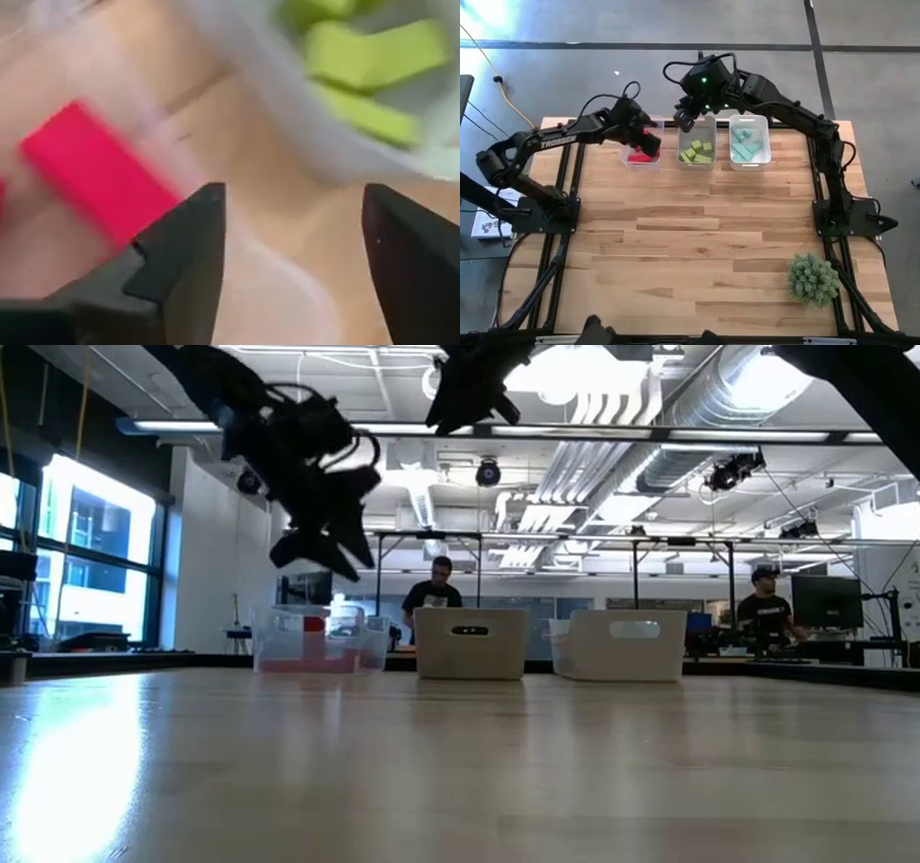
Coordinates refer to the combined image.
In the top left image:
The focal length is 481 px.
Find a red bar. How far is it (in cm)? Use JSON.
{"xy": [92, 168], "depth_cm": 18.2}
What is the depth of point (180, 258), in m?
0.069
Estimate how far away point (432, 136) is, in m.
0.247
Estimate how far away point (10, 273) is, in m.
0.192
